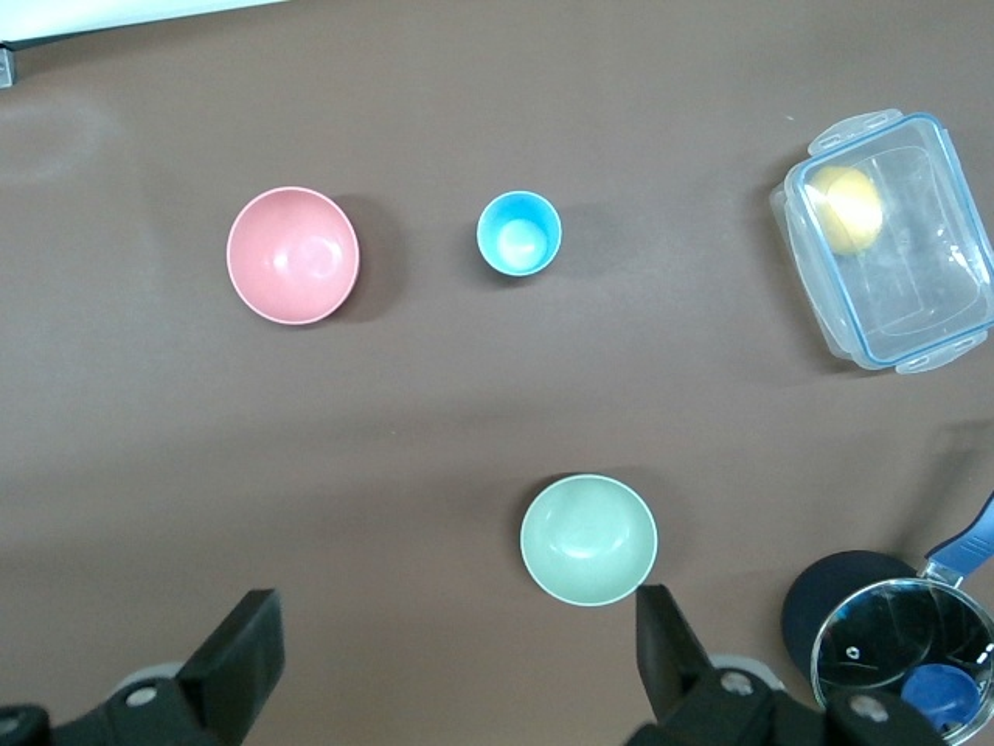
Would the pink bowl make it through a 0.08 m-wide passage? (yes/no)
no
